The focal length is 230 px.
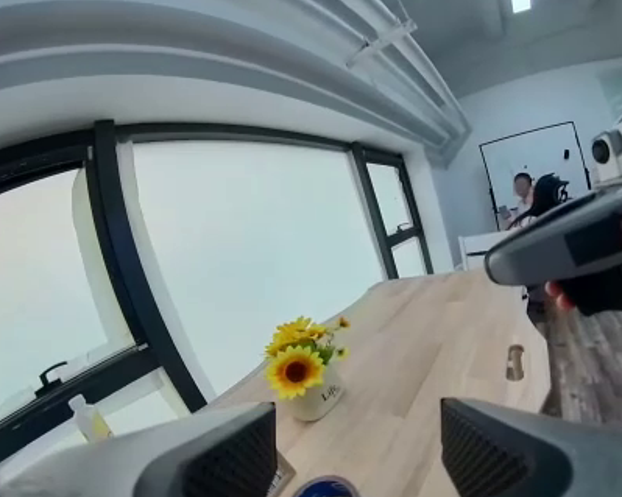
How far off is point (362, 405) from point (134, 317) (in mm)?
809

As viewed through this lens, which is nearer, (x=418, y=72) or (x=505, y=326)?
(x=505, y=326)

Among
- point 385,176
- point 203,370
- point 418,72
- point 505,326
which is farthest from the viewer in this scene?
point 385,176

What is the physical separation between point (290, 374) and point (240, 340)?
0.784 meters

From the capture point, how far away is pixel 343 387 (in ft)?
1.424

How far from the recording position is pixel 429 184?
2.248m

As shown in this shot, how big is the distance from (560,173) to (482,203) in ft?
3.124

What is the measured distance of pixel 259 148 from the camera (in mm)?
1329

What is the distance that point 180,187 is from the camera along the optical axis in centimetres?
101.0

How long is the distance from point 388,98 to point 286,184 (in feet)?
3.415

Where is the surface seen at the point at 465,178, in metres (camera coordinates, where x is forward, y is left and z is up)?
(2.484, -1.850, 0.924)

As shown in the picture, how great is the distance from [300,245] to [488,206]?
239.1 cm

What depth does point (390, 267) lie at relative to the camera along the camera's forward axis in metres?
1.837

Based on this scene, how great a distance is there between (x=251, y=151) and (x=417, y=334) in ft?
4.026

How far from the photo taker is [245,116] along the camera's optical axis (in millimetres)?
1121

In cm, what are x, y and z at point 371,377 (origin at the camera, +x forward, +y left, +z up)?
(44.7, -12.5, -28.0)

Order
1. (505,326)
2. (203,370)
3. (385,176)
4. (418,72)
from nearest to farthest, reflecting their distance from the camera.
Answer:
(505,326) → (203,370) → (418,72) → (385,176)

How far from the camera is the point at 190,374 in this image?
0.788 m

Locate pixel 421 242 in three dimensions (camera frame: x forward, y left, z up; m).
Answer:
(2.395, -1.203, 0.090)

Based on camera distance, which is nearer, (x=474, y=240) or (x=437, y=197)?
(x=474, y=240)

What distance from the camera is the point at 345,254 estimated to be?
5.365ft

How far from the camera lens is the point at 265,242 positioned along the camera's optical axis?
1251mm
